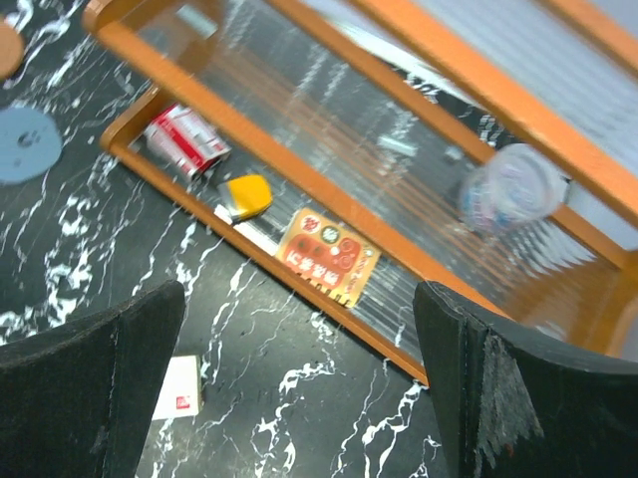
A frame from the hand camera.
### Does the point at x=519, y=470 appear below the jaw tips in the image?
Yes.

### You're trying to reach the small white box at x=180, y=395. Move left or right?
Left.

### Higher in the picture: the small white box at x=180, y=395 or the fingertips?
The fingertips.

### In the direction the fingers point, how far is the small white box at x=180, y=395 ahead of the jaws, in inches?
1.7 in.

